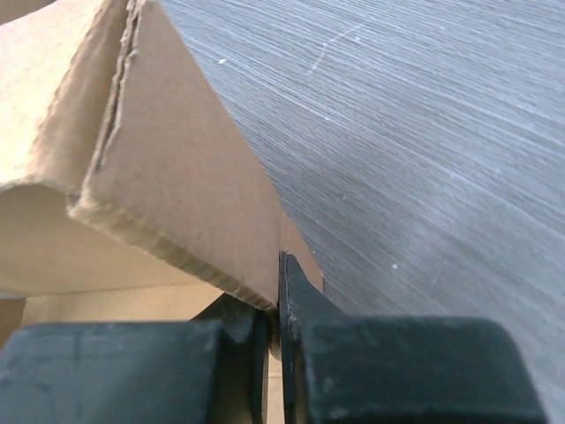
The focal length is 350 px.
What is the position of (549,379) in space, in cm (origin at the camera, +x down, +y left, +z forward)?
(8.0, -13.3, 16.8)

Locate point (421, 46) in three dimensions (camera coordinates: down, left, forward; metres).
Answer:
(-0.116, -0.098, 0.235)

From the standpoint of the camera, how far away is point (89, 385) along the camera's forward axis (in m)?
0.03

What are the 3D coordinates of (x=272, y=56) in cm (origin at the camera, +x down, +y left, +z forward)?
(-12.6, 0.4, 27.4)

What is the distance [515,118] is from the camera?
20.4 cm

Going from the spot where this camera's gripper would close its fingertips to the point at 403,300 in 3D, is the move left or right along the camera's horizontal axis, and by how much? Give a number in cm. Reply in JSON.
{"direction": "right", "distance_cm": 7.5}

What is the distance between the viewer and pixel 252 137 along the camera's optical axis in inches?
10.27

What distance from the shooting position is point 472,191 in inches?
7.94

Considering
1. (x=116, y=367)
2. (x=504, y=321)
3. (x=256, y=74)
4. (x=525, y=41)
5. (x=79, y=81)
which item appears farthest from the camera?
(x=256, y=74)

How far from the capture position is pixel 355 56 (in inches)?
9.83

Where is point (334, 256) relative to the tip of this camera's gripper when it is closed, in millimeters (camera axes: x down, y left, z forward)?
(8, -38, 69)

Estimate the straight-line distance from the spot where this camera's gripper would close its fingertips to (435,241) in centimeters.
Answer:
10.8

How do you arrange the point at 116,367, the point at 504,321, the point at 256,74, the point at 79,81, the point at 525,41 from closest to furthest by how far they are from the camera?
the point at 116,367, the point at 79,81, the point at 504,321, the point at 525,41, the point at 256,74

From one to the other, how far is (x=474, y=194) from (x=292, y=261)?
5.31 inches

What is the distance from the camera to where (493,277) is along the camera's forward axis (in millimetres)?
187

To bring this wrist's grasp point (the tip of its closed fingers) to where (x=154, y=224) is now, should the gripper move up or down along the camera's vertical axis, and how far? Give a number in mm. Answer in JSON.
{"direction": "up", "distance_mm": 16}

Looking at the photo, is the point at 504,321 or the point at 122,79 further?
the point at 504,321

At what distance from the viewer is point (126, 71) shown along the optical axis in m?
0.06

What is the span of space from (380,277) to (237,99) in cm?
17.3

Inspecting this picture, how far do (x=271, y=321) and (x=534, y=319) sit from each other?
154 mm

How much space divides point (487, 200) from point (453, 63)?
0.312ft

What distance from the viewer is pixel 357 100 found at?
240mm

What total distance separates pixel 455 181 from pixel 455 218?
0.90 inches

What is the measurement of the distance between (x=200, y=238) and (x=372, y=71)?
218 millimetres

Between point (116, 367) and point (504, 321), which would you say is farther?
point (504, 321)

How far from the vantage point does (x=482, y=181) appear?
20.1 cm
